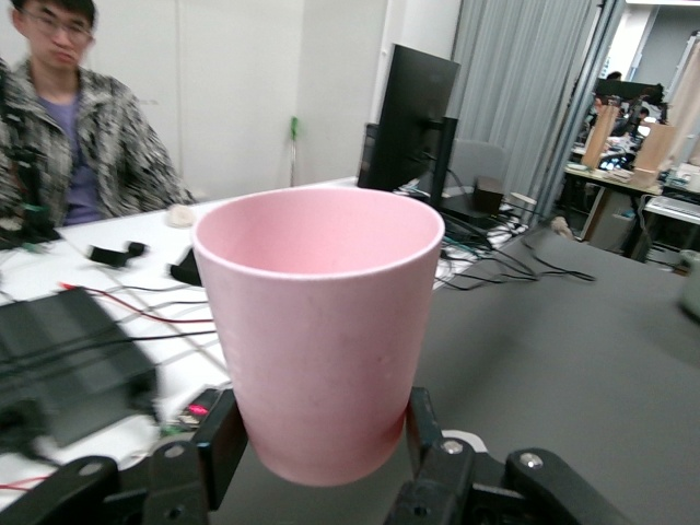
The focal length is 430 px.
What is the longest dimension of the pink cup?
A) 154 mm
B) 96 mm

B) 96 mm

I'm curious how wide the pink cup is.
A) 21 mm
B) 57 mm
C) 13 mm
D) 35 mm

B) 57 mm

